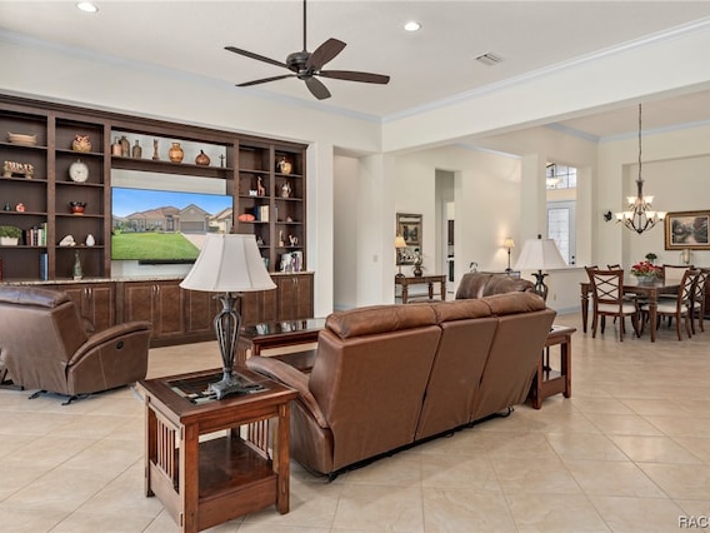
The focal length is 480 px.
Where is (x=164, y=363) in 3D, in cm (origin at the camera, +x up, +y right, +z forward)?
(-103, -203, 517)

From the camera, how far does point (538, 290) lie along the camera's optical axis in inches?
172

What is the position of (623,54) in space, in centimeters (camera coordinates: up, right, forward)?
(219, 277, 492)

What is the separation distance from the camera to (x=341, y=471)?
8.70ft

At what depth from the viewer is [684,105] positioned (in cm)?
750

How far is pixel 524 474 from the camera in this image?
2628mm

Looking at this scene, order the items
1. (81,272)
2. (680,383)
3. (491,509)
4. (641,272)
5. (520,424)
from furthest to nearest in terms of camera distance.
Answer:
(641,272)
(81,272)
(680,383)
(520,424)
(491,509)

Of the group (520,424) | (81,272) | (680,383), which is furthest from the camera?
(81,272)

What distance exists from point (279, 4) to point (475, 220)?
6.90m

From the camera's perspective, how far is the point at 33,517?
7.34 feet

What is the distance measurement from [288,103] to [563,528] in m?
6.14

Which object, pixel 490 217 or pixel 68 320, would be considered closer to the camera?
pixel 68 320

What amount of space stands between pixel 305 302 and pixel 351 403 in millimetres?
4806

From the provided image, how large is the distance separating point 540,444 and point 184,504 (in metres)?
2.15

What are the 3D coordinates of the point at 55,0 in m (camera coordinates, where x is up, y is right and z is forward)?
(2.27, -2.56, 4.17)

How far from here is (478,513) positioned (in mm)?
2246

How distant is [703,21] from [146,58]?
5.60 meters

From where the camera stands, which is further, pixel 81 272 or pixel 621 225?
pixel 621 225

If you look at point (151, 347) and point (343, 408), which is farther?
point (151, 347)

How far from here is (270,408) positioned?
2.22m

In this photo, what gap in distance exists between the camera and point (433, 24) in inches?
179

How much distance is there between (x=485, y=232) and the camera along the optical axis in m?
10.4

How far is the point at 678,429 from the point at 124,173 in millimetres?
6168
